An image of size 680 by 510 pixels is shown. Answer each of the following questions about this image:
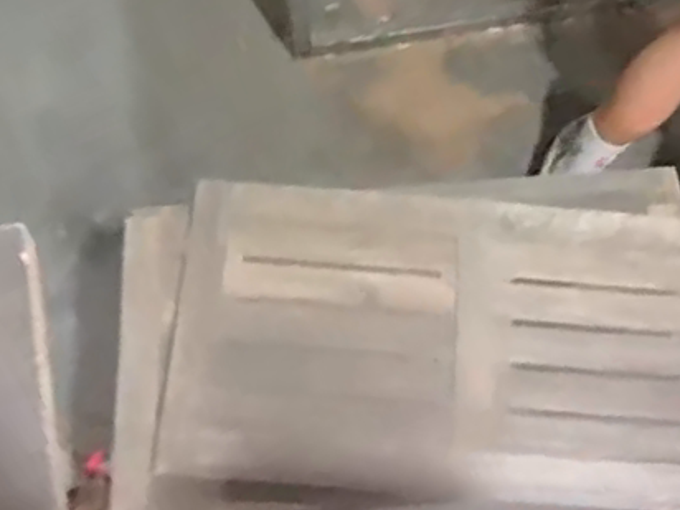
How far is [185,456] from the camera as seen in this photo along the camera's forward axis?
1.104 metres

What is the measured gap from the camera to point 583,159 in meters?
1.543

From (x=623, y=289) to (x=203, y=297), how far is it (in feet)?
1.769

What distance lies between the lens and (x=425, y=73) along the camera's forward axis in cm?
172.5

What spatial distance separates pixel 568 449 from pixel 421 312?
243mm

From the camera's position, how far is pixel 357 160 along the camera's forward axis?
56.97 inches

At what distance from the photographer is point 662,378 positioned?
1.125m

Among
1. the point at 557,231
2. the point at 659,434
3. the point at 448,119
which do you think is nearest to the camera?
the point at 659,434

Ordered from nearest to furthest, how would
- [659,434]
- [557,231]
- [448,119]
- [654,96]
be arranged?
[659,434] → [557,231] → [654,96] → [448,119]

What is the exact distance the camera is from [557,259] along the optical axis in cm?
118.3

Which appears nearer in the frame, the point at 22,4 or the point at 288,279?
the point at 288,279

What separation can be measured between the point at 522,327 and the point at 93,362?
79.3 cm

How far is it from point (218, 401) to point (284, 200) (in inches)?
10.83

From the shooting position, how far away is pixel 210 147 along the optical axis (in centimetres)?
154.9

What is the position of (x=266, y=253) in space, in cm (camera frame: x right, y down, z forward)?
(-9.3, -0.2, 117.4)

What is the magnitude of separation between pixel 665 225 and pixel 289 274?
0.510 m

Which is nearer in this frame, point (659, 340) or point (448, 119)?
point (659, 340)

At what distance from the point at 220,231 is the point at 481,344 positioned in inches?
14.30

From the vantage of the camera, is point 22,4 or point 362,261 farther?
point 22,4

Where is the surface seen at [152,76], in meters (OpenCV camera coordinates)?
(-0.327, -0.311, 1.628)

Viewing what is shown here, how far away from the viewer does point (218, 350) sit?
1.138m

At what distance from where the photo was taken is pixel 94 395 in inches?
61.79

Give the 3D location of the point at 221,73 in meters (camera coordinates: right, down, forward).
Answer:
(-0.195, -0.302, 1.545)
